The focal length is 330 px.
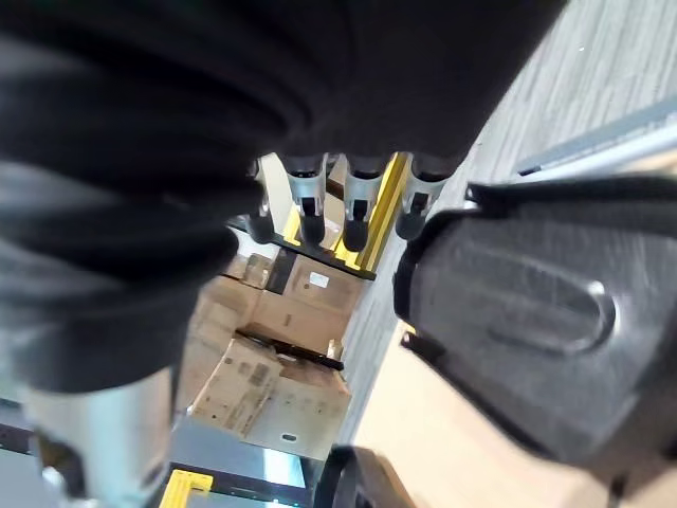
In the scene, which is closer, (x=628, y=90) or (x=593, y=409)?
(x=593, y=409)

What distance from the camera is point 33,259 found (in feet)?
0.232

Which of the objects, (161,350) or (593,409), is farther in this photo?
(593,409)

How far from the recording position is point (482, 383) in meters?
0.293

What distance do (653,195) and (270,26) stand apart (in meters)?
0.270

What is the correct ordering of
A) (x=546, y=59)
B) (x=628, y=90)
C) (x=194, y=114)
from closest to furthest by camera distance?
(x=194, y=114) → (x=628, y=90) → (x=546, y=59)

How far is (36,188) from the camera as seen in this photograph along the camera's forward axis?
0.203 ft

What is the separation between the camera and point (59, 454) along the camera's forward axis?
185 millimetres

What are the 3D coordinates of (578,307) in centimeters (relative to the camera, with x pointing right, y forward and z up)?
(18.3, 23.7, -2.8)

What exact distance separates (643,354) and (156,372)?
25.6 centimetres

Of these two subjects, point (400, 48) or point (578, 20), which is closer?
point (400, 48)

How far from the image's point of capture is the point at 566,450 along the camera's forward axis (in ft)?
0.683

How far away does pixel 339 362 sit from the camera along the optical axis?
5.791 feet

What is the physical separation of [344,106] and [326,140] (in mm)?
52

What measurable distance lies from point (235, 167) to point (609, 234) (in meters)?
0.275

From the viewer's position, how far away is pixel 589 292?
0.768 ft

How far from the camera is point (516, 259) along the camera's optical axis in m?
0.306

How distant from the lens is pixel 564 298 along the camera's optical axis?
0.249m

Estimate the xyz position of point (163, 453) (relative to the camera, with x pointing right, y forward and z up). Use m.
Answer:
(-0.107, 0.219, -0.123)

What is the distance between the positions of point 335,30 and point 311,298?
177.3cm

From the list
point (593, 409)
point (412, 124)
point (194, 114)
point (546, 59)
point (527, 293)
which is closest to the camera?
point (194, 114)

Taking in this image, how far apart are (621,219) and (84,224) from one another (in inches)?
12.01

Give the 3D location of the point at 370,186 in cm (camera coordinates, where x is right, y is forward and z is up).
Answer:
(2.7, 18.7, 4.6)
